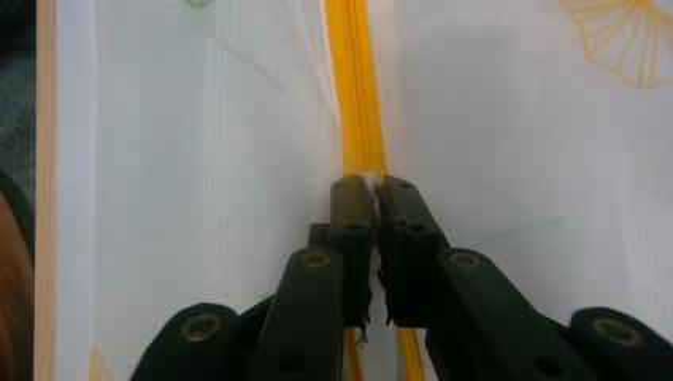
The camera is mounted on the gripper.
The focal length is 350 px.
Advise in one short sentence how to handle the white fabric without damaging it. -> Keep the fabric flat and pull gently so it doesn't bunch up or snag.
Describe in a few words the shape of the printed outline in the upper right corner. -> Fan-like with a scalloped edge
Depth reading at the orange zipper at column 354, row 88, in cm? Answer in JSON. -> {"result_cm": 11.3}
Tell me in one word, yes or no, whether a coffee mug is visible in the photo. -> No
